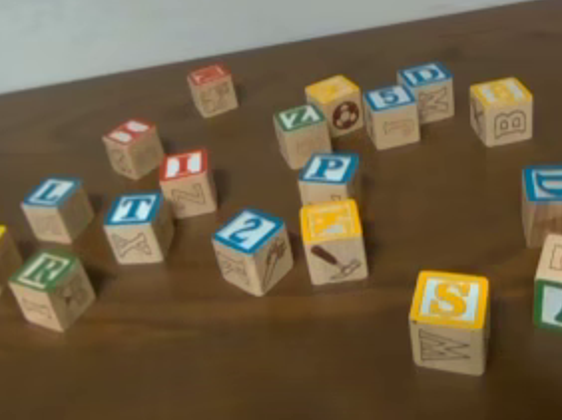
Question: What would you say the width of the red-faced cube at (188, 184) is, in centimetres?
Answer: That'd be about 3.1 centimetres.

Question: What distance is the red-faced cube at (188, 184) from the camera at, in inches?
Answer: About 15.9 inches from the camera.

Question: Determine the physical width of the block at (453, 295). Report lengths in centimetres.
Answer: roughly 3.1 centimetres

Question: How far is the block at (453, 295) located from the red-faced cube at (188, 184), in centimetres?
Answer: About 18.1 centimetres apart.

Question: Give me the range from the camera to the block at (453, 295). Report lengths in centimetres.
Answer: Close to 27.8 centimetres.

